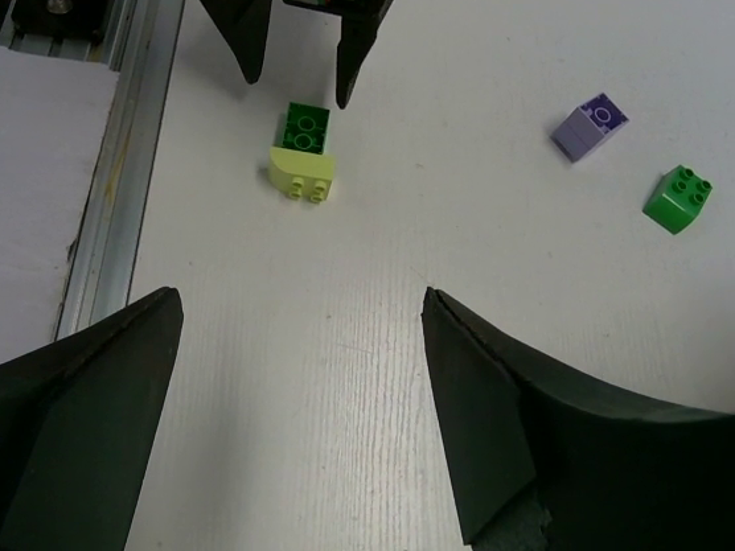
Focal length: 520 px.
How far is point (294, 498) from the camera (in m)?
0.311
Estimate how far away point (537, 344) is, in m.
0.369
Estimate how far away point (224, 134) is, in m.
0.400
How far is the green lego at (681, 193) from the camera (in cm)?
43.2
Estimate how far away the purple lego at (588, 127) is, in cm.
40.6
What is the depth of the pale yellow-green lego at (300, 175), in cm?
37.4
